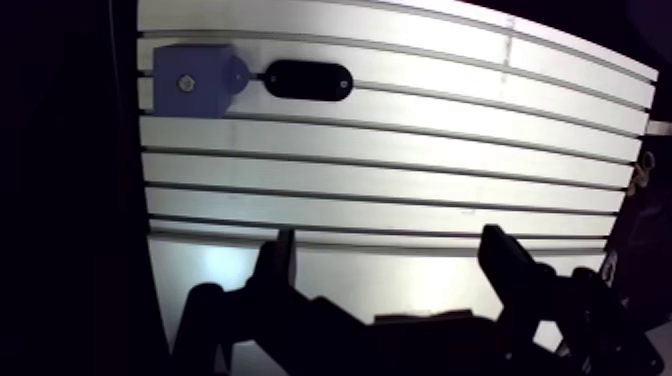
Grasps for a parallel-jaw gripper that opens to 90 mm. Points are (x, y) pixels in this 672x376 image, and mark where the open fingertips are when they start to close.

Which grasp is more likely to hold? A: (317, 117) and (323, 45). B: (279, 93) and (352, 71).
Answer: A

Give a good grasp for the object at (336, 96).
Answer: [[315, 118], [316, 44]]

